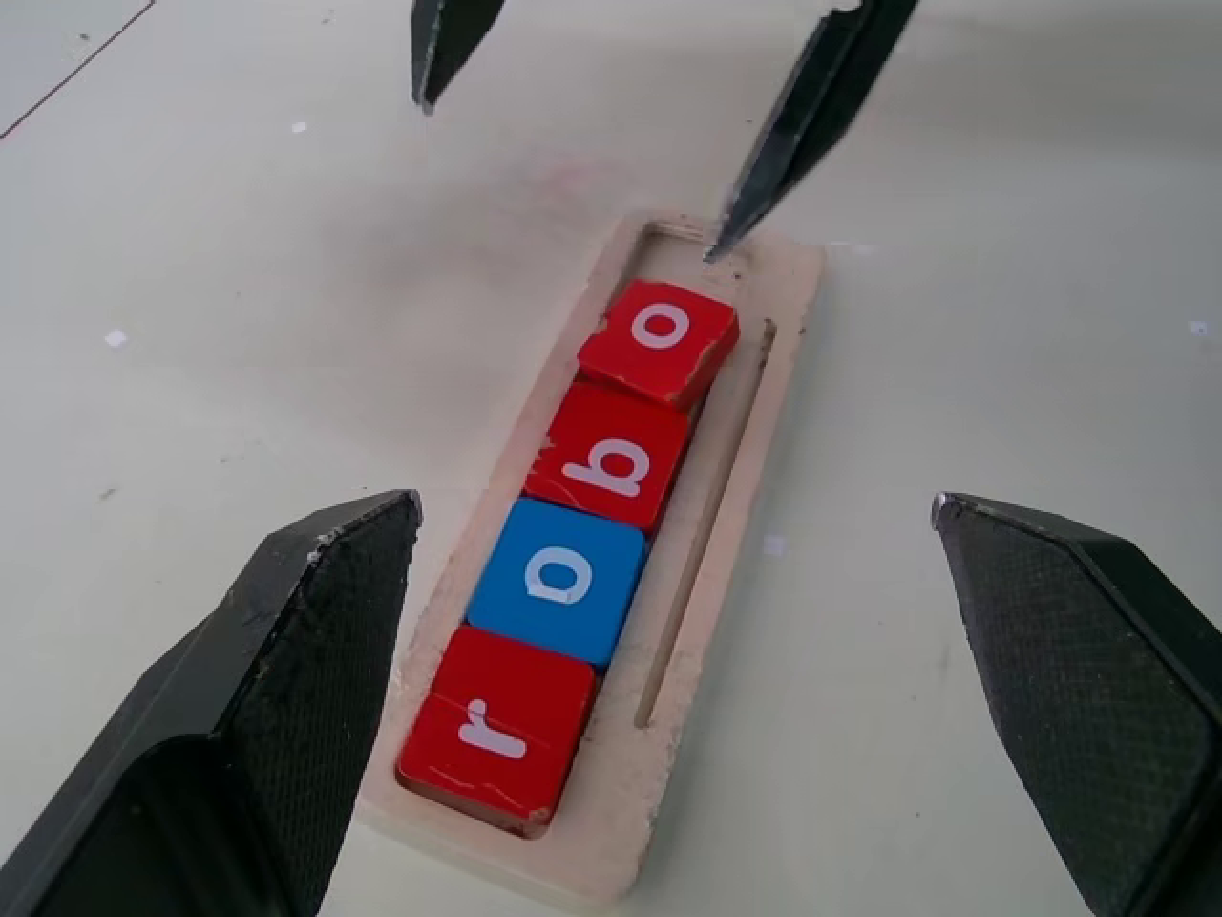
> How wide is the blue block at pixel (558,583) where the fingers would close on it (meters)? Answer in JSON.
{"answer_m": 0.031}
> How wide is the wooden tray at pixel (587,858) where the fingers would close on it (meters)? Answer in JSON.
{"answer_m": 0.060}
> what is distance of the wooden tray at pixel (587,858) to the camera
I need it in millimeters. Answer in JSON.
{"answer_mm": 139}
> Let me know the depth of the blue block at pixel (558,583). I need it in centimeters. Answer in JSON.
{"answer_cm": 15.9}
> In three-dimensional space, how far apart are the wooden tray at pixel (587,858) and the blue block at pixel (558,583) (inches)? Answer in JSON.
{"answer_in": 2.1}
